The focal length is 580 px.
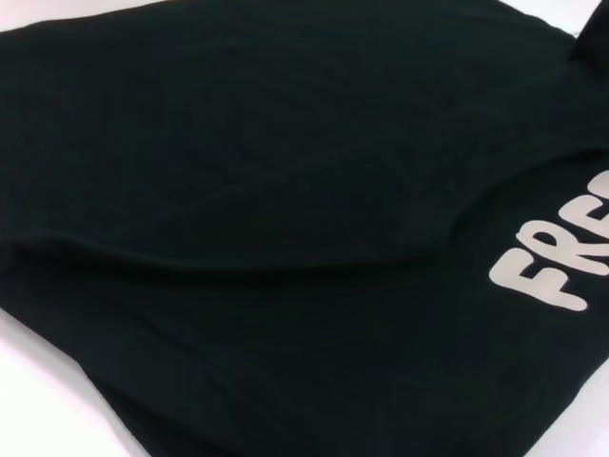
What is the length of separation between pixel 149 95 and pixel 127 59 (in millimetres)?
48

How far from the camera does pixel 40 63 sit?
38.8 cm

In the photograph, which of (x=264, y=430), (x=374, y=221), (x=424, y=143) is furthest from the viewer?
(x=424, y=143)

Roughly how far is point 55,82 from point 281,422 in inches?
10.73

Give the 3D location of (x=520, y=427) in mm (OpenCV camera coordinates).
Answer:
(87, 76, 228)

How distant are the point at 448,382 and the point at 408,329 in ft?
0.097

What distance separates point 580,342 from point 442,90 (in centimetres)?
22.8

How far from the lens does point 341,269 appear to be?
28.1cm

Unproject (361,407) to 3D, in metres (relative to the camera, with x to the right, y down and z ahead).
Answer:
(0.024, 0.068, 0.224)

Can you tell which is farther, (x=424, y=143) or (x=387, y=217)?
(x=424, y=143)

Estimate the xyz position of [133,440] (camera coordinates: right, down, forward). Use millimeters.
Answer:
(-59, 75, 210)

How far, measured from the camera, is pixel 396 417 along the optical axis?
0.732ft

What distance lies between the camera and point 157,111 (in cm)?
36.4

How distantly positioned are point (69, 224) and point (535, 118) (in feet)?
1.034

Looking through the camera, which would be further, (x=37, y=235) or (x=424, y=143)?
(x=424, y=143)

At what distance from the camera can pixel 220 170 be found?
330 millimetres

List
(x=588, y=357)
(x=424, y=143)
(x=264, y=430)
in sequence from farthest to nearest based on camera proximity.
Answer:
(x=424, y=143)
(x=588, y=357)
(x=264, y=430)

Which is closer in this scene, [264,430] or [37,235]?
[264,430]

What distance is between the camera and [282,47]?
44.8cm

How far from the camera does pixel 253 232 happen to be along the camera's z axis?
0.294 metres

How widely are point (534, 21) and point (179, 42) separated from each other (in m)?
0.330

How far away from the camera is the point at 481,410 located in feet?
0.751

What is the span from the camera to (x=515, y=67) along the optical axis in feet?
1.539
